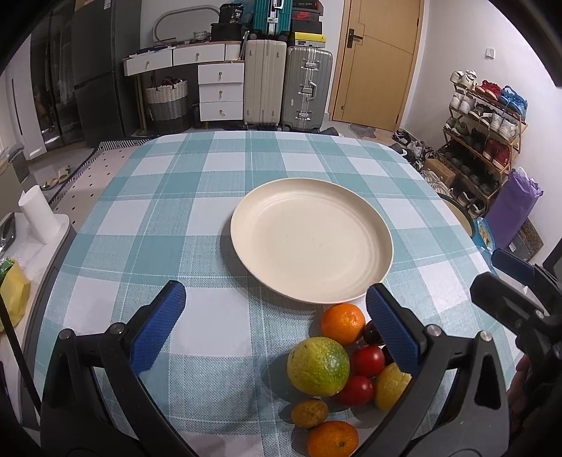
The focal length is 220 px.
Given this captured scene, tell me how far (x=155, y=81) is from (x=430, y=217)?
2.091 metres

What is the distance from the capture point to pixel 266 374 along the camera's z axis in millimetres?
164

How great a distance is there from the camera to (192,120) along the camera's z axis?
5.658 feet

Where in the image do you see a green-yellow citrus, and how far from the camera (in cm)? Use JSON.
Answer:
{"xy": [318, 366], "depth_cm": 13.3}

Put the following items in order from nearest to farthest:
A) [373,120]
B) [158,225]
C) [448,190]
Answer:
[158,225], [448,190], [373,120]

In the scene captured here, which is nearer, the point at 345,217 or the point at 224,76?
the point at 345,217

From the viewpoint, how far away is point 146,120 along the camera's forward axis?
1595 millimetres

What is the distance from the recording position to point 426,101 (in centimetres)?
173.4

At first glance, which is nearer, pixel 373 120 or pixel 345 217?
pixel 345 217

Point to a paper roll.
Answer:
(37, 214)

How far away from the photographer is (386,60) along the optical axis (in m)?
1.674

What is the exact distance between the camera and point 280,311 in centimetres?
21.4

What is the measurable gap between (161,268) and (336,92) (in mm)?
2434

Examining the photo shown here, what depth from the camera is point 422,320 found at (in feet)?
0.669

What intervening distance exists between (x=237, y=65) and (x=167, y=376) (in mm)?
1776

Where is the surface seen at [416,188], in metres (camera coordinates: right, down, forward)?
(0.333, -0.076, 0.428)

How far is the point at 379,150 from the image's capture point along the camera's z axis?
1.828ft

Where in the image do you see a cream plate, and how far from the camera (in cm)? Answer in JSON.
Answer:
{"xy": [372, 225], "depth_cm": 29.6}

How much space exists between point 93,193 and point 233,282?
4.751 feet

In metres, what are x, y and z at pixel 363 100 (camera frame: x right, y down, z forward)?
(1.014, -1.376, 2.062)
